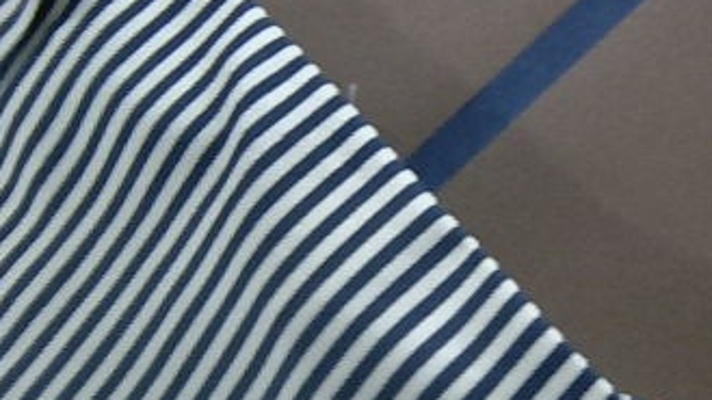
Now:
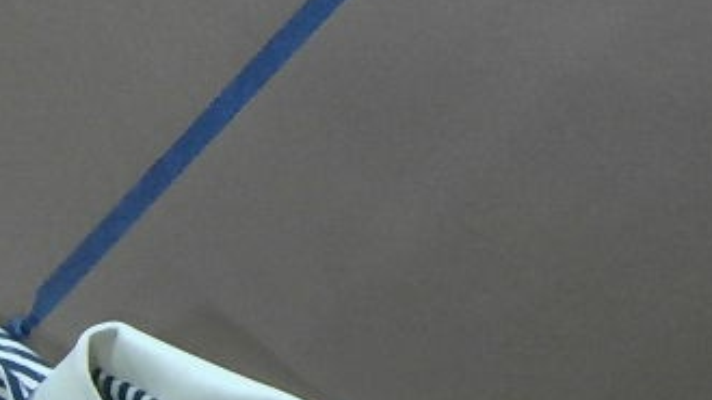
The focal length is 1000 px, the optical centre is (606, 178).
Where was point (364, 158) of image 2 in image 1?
[632, 300]
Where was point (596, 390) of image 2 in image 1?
out of view
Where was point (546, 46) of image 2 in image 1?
out of view
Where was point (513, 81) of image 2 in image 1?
out of view
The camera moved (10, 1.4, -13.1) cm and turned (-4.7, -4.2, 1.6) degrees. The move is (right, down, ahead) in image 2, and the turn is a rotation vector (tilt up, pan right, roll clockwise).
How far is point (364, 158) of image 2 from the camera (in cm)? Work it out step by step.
Match in image 1: (632, 300)
Lens distortion: small
With the camera's turn undone = (632, 300) rotated by (4.7, 4.2, -1.6) degrees = (707, 216)
Disparity in x = 707 − 364 = 343 px
Pixels from centre = 707 − 606 = 101 px
Depth = (focal length × move right − pixels from centre × move ahead) ÷ disparity = (1000 × 10 − 101 × (-13.1)) ÷ 343 = (10000 − (-1323.1)) ÷ 343 = 11323.1 ÷ 343 = 33.0 cm
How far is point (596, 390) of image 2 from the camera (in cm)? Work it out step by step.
Match in image 1: out of view, so can't triangulate
Estimated depth ≈ 30.6 cm
